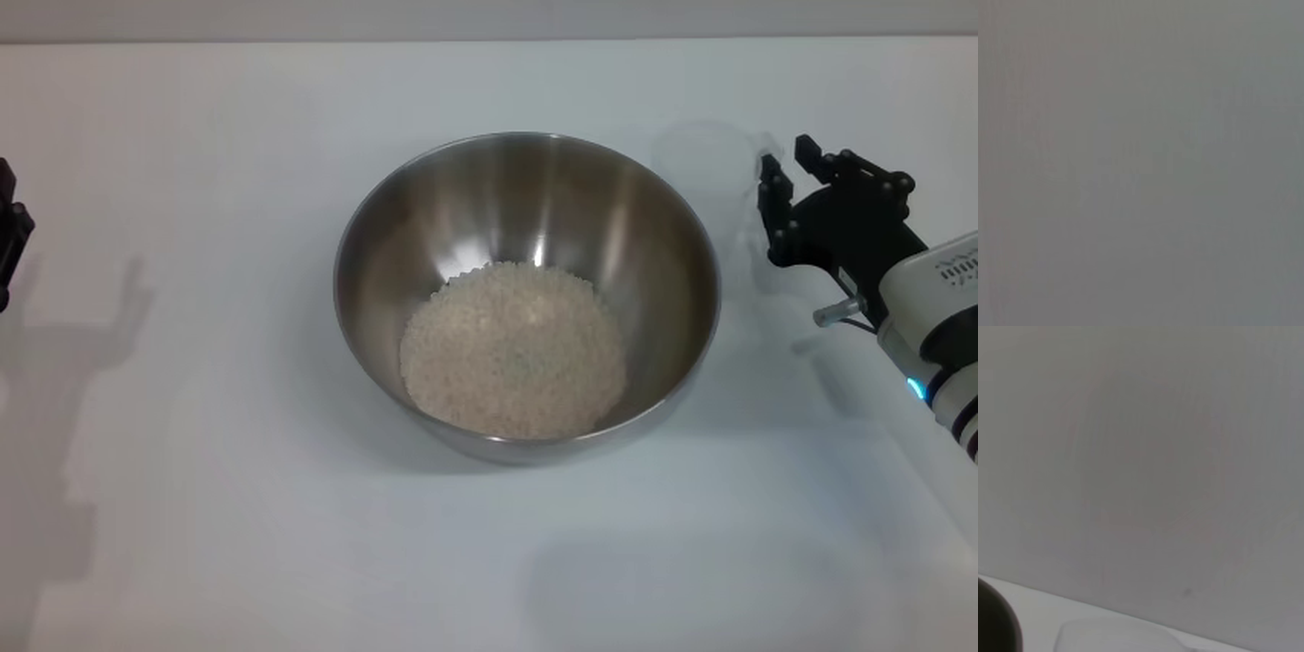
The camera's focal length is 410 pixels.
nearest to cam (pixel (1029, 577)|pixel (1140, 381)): pixel (1140, 381)
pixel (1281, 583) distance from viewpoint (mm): 369
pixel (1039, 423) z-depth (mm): 380
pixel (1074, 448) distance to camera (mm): 379
